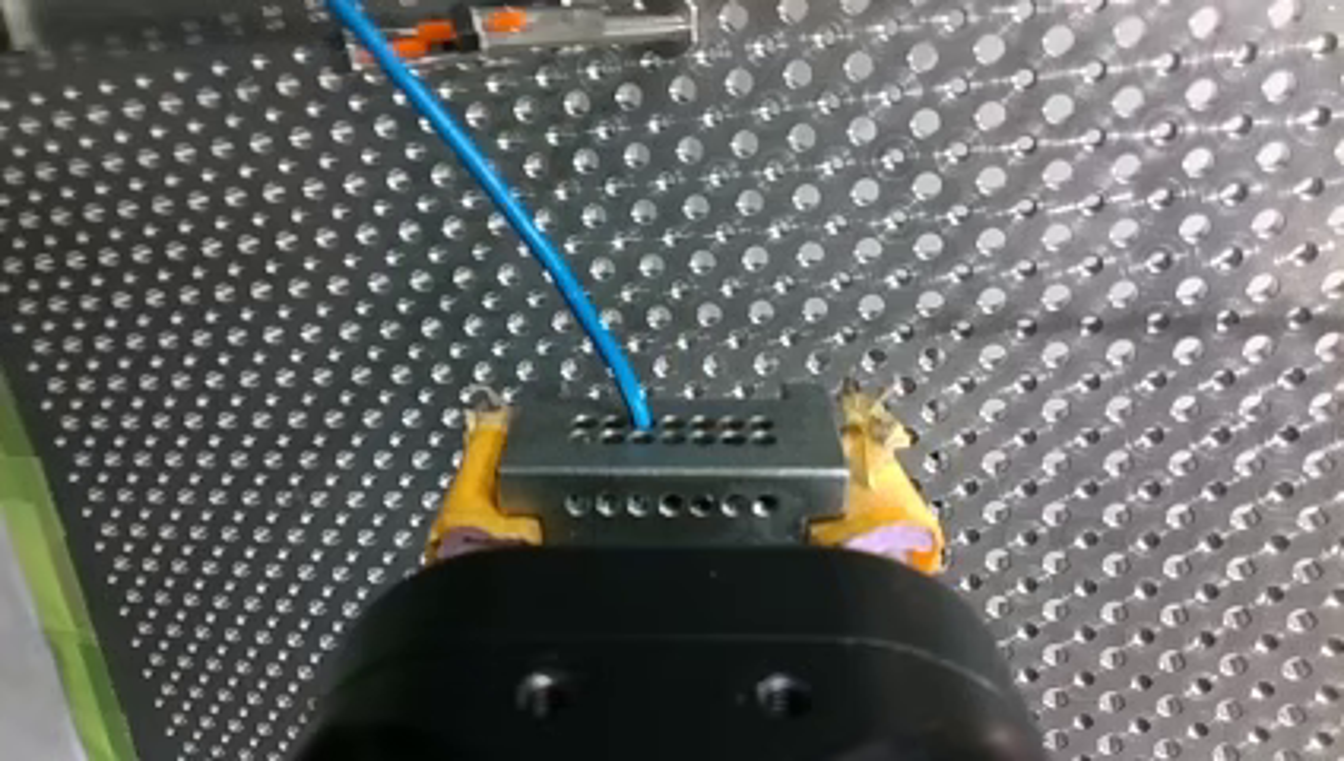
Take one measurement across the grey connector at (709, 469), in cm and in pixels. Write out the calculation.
True size ~ 4.2 cm
Edge pixels: (499, 484), (840, 461)
Size in the image = sqrt((840 - 499)**2 + (484 - 461)**2) = 342 px
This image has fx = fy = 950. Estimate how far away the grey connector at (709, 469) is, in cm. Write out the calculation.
Distance = focal length * true size / size in the image = 950 * 4.2 / 342 = 11.7 cm
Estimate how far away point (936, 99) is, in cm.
30.7
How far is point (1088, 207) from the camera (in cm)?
30.7
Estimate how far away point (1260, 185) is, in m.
0.288
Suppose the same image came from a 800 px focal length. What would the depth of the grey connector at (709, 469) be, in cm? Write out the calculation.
Distance = focal length * true size / size in the image = 800 * 4.2 / 342 = 9.8 cm
